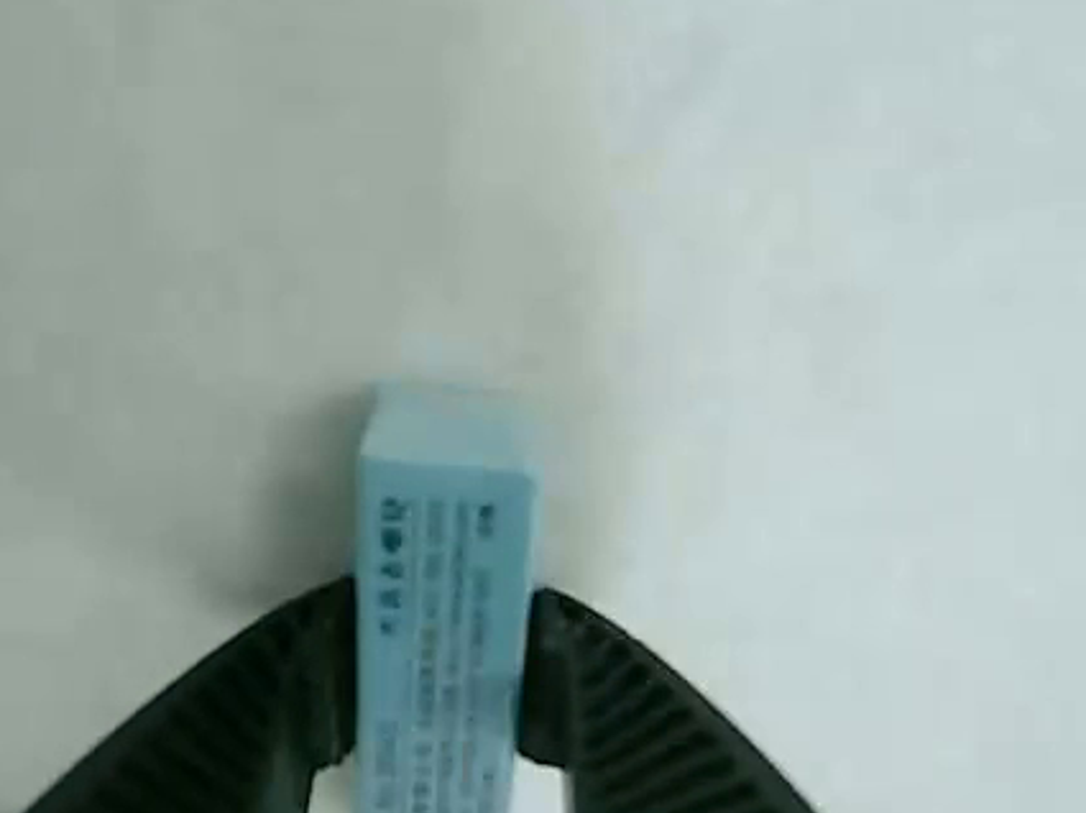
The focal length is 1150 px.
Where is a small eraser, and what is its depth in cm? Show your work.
Position in the image: (435, 520)
Endpoints: (357, 675), (518, 682)
Apparent size = √((518 − 357)² + (682 − 675)²) = 161 px
Physical size ≈ 1.8 cm
Depth = focal length × physical size ÷ apparent size = 1150 × 1.8 ÷ 161 = 12.9 cm
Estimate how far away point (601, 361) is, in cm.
14.1
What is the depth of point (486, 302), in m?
0.140
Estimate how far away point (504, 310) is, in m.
0.140
